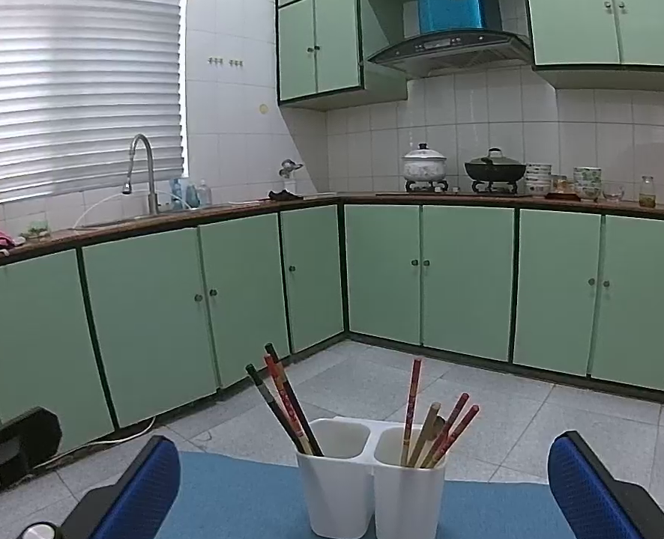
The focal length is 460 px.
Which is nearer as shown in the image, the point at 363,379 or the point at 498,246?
the point at 498,246

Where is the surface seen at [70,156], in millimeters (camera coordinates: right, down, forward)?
(-1163, -518, 1772)

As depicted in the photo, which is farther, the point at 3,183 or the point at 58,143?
the point at 58,143

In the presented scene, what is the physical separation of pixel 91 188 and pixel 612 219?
2184 millimetres

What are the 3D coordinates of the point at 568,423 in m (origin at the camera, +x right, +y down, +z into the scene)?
(0.863, 0.555, 1.457)

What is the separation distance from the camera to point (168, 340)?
1.648 metres

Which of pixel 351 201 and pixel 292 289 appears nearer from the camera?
pixel 292 289

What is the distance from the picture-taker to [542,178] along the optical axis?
1774mm

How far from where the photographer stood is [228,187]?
8.075ft

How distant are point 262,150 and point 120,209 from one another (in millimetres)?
971

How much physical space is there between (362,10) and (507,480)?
7.577 ft

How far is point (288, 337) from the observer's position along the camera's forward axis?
216.1 centimetres

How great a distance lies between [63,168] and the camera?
5.731ft

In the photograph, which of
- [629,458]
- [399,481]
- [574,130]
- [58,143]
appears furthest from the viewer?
[574,130]

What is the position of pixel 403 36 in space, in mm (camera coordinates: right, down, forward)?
(408, -1420, 2511)

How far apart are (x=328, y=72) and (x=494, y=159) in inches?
41.12

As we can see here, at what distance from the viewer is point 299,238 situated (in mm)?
2180

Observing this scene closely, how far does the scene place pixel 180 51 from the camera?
6.988ft

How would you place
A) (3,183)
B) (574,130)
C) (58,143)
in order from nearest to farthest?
(3,183) < (58,143) < (574,130)

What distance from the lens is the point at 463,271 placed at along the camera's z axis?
1.997 m

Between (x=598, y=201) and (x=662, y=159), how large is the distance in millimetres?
586

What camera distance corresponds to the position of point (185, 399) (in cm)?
171.8

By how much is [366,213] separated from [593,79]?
1291mm
